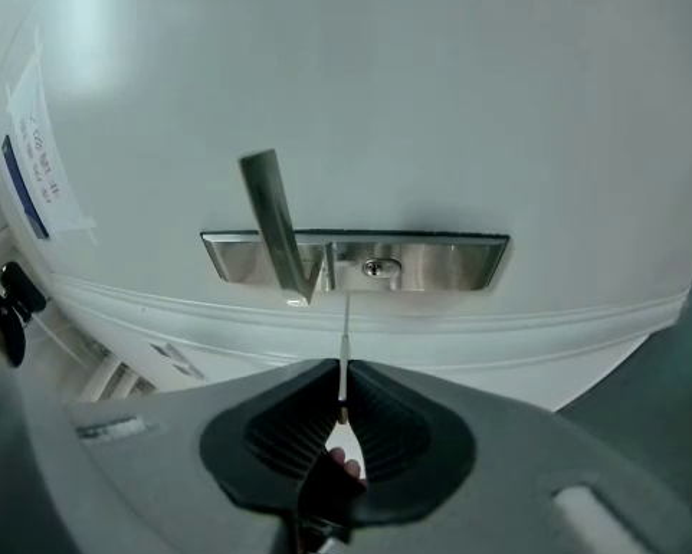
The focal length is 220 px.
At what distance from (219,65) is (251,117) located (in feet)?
0.163

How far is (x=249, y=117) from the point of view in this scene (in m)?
0.132

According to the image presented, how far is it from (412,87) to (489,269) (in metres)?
0.182

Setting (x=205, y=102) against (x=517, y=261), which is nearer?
(x=205, y=102)

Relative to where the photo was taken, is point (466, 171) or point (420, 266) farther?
point (420, 266)

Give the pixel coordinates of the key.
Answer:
[344, 359]

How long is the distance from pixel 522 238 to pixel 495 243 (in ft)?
0.120

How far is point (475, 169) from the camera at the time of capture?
14.4 cm

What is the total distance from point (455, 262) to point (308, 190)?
0.496 feet

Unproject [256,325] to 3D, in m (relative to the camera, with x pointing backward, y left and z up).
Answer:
(-0.306, 0.129, -0.073)

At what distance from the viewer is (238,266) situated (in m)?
0.231

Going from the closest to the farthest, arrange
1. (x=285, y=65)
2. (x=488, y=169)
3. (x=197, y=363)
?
(x=285, y=65) < (x=488, y=169) < (x=197, y=363)

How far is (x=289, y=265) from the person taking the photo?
15.2 cm

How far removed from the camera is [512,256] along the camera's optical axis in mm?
196

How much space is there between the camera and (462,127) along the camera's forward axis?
0.410 ft

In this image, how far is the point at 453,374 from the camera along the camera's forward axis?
34.7 cm

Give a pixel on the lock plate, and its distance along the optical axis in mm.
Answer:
(358, 261), 204 mm

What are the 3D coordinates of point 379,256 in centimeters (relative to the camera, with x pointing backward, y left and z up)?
(-19.9, -3.1, 1.8)

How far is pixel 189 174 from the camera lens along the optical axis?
6.55 inches
